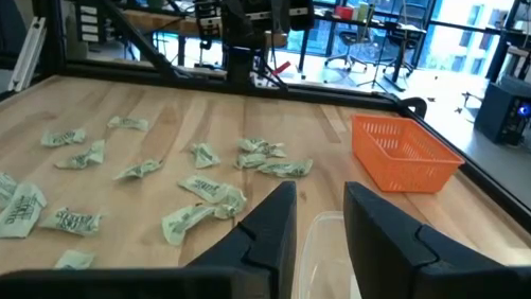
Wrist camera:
Prompt: In the approach direction, what's the distance between the fingertips and the orange slotted plastic basket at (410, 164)? A rough figure will do. Write numbers in words.
Response: two hundred ninety-nine millimetres

Prompt: Does the end effector need a leftward or rightward shift to align with the orange slotted plastic basket?
Response: right

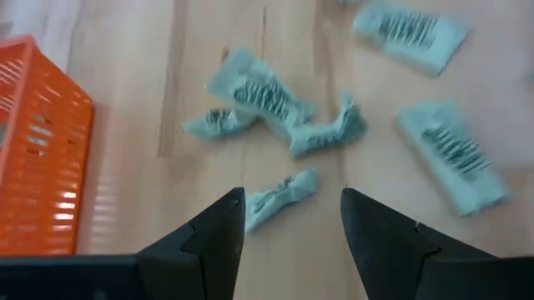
Prompt: In the approach direction, what's the distance between the fingertips and the orange basket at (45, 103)? A rough figure will do. Write numbers in words.
Response: sixty-six millimetres

Prompt: Does the end effector need a leftward or rightward shift to align with the orange basket?
Response: left

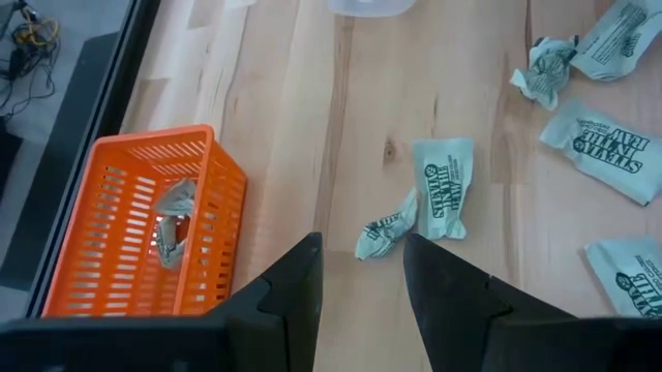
Prompt: In the approach direction, what's the distance between the fingertips and the orange basket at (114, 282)? A rough figure will do. Write numbers in words.
Response: one hundred eleven millimetres

Prompt: Does the end effector need a leftward or rightward shift to align with the pale green packet at (442, 155)?
Response: right

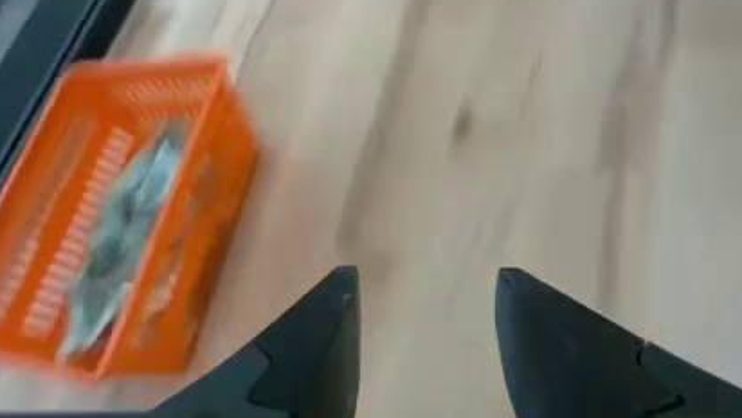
Prompt: In the approach direction, what's the distance between the fingertips and the orange basket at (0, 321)? A rough figure will do. Write numbers in words.
Response: one hundred forty-five millimetres

Prompt: Does the end effector need a leftward or rightward shift to align with the orange basket?
Response: left

